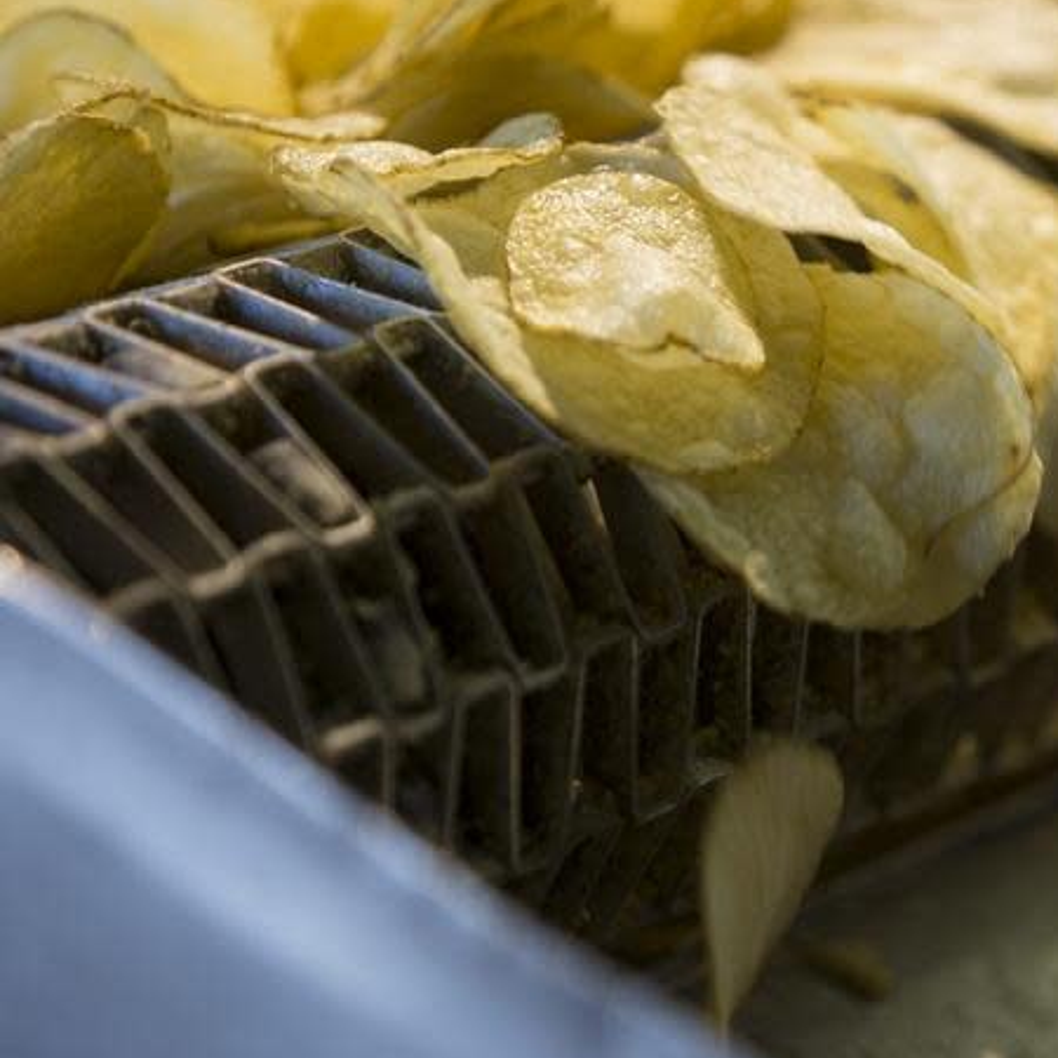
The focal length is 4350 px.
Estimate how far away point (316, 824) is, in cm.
36.3
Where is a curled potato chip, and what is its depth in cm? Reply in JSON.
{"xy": [603, 335], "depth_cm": 43.7}
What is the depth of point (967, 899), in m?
0.58
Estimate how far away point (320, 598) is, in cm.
42.8
